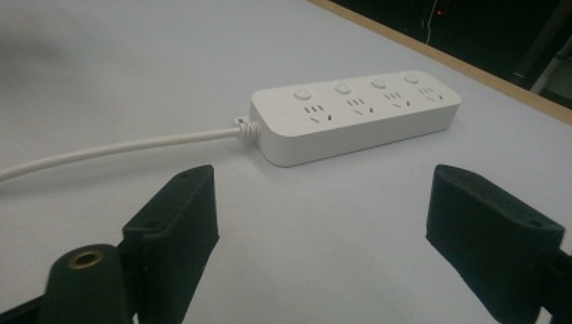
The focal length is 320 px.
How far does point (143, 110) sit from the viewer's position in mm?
287

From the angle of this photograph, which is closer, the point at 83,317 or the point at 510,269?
the point at 83,317

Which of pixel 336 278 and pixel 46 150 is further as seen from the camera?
pixel 46 150

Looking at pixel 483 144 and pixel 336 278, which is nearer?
pixel 336 278

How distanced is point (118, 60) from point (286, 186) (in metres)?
0.244

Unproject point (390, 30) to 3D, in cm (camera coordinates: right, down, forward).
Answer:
(18.7, -23.6, 57.9)

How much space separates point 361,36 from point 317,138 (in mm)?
304

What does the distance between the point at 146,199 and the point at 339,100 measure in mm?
173

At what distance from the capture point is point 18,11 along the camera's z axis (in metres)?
0.399

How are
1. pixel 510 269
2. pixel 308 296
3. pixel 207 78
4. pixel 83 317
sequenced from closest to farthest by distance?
pixel 83 317 → pixel 510 269 → pixel 308 296 → pixel 207 78

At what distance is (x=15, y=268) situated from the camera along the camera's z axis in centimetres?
17.1

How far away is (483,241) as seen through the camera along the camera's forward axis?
7.7cm

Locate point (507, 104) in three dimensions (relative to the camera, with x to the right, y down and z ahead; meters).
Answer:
(0.267, -0.069, 0.387)

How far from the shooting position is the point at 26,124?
25.5 cm

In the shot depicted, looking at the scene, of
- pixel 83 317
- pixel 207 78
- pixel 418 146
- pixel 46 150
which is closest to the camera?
pixel 83 317

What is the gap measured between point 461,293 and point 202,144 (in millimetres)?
210

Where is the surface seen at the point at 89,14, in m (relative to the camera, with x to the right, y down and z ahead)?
(-0.258, -0.195, 0.423)

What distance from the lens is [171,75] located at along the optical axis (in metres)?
0.337

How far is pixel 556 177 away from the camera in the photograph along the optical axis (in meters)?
0.294

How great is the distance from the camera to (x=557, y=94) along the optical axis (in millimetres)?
1454

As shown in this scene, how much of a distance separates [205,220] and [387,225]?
171 mm

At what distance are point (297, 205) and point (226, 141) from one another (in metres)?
0.086

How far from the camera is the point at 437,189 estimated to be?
0.092 meters
